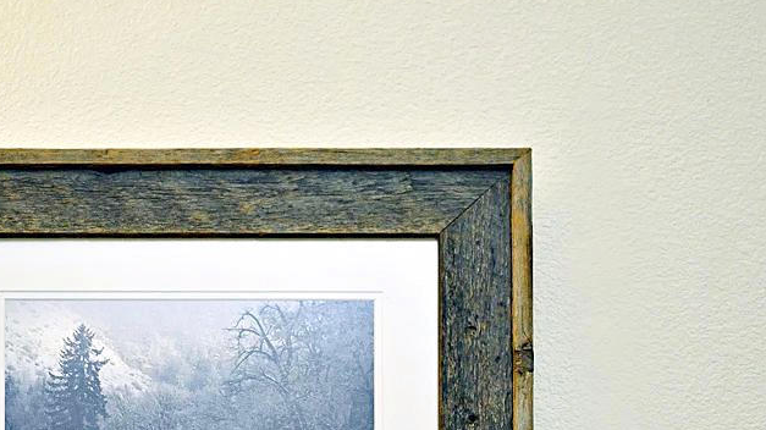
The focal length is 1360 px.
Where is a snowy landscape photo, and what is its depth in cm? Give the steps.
Location: (188, 409)
Opposite edges: (6, 409), (374, 409)
Size in pixels = 374 - 6 = 368 px
True size ≈ 31.1 cm
Depth = focal length · true size / size in pixels = 1360 · 31.1 / 368 = 114.9 cm
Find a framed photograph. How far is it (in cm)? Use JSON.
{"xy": [187, 408], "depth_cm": 115.3}
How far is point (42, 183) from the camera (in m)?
1.150
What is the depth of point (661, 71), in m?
1.168
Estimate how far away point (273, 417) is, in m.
1.152
